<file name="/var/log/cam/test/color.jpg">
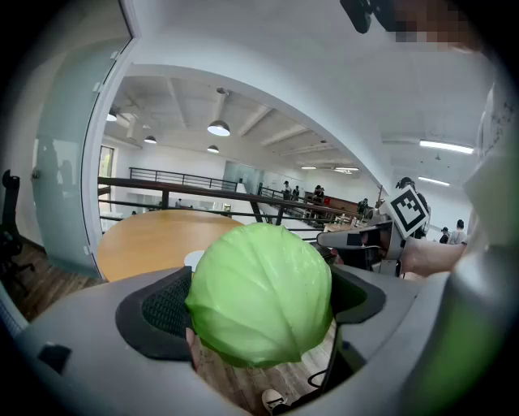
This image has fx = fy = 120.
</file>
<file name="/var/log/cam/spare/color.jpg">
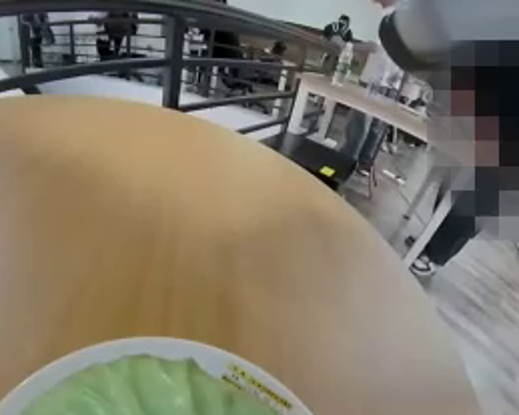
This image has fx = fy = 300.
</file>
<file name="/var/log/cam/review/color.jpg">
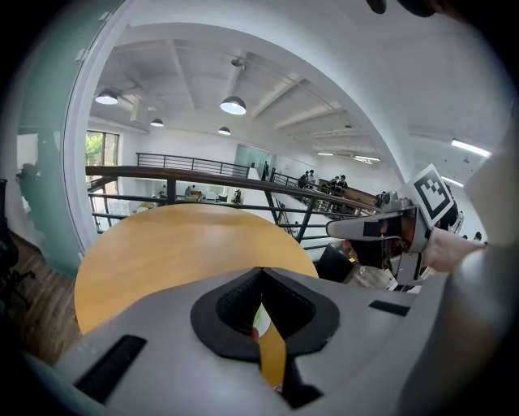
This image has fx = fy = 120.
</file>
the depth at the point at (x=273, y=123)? 6.26 meters
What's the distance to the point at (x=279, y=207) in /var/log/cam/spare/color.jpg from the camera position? 0.28 meters
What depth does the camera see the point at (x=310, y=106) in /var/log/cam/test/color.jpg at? 1.34 meters
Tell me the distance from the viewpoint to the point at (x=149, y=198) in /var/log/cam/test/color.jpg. 5.30 meters
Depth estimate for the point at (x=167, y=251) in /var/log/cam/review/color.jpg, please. 0.38 meters
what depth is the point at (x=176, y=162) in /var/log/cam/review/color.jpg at 5.62 meters
